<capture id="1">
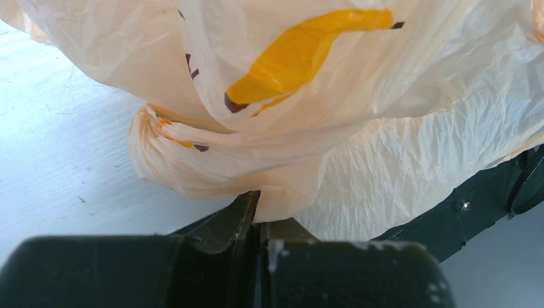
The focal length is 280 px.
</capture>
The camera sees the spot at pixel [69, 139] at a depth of 5.4 inches.
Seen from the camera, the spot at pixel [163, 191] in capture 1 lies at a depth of 6.4 inches.
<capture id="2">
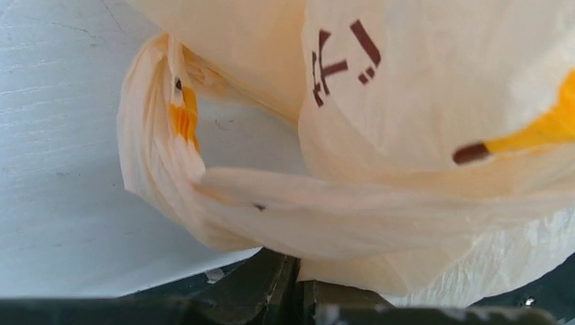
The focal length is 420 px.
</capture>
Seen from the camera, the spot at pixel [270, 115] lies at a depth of 5.7 inches.
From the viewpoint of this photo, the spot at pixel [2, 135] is 4.6 inches away.
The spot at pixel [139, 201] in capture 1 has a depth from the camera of 6.2 inches.
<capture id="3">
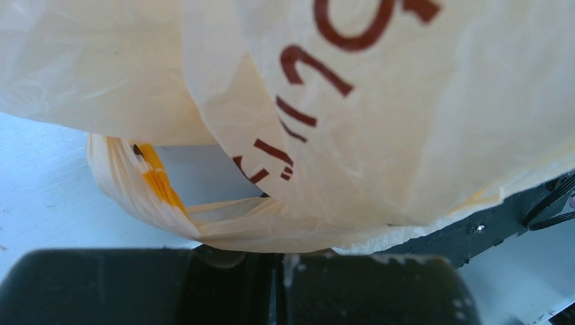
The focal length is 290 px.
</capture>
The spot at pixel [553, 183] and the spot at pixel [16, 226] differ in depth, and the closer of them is the spot at pixel [16, 226].
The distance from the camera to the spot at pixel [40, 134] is 3.8 inches.
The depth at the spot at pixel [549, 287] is 18.7 inches.
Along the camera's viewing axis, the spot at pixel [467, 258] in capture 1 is 11.8 inches out.
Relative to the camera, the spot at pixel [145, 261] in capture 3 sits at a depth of 1.3 inches.
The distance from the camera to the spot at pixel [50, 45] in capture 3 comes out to 3.4 inches.
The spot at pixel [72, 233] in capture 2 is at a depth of 5.3 inches.
